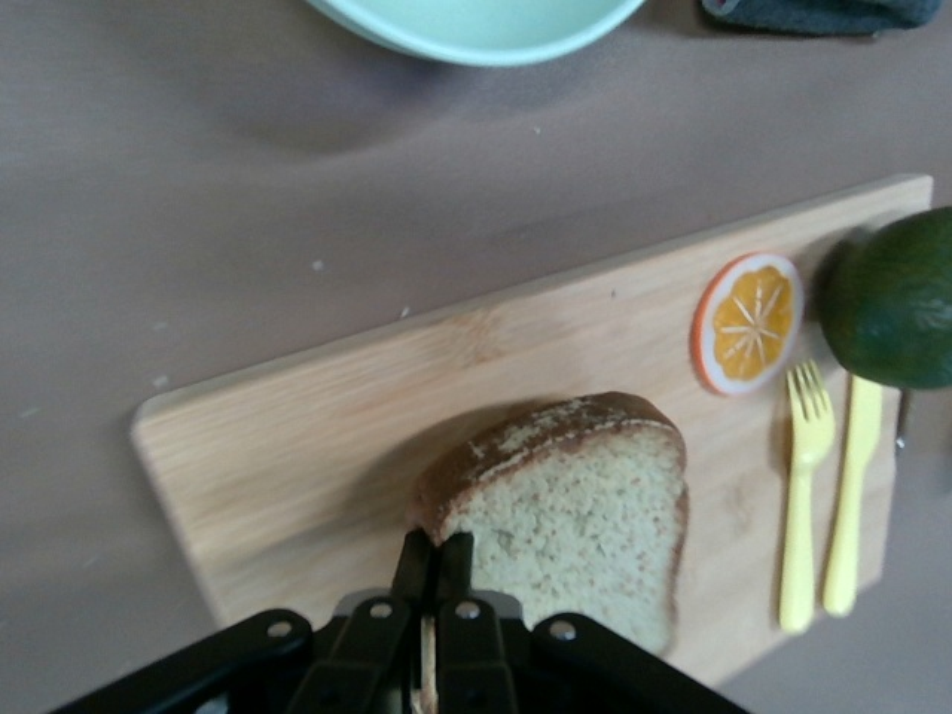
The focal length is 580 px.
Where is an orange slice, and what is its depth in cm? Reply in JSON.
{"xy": [748, 316], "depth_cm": 22.5}
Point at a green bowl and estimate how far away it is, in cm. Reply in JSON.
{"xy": [484, 33], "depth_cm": 13.5}
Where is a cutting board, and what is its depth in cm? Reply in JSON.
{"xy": [283, 461], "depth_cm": 16.8}
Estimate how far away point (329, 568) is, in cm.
18.4
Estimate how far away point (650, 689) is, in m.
0.09
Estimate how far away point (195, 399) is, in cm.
15.6
